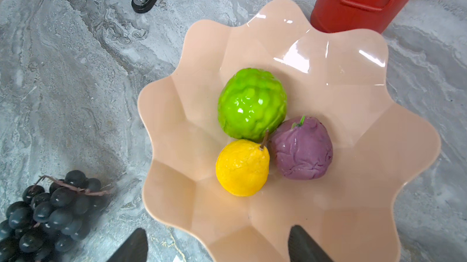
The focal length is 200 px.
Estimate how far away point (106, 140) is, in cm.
26.5
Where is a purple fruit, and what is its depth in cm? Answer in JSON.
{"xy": [300, 146], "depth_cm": 17.0}
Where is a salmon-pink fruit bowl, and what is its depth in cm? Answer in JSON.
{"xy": [329, 69], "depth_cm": 21.1}
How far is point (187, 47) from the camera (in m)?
0.218
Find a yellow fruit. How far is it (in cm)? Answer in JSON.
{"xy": [243, 159], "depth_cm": 17.2}
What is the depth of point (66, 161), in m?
0.263
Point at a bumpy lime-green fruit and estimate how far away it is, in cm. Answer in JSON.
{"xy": [253, 98], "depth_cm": 17.2}
